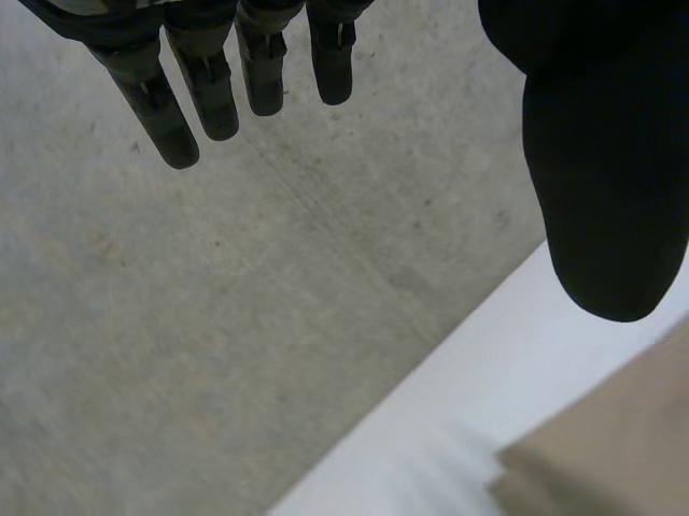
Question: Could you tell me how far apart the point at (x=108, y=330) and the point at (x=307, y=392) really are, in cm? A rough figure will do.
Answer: Best guess: 27 centimetres.

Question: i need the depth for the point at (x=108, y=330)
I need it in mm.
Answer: About 545 millimetres from the camera.

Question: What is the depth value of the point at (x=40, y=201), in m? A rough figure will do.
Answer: 0.54 metres or so.

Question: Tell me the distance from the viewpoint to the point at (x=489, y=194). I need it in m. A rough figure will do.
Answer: Depth: 0.65 metres.

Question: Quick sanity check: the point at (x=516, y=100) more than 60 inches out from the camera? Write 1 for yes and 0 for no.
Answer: 0

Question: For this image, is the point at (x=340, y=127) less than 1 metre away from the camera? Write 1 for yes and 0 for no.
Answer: 1

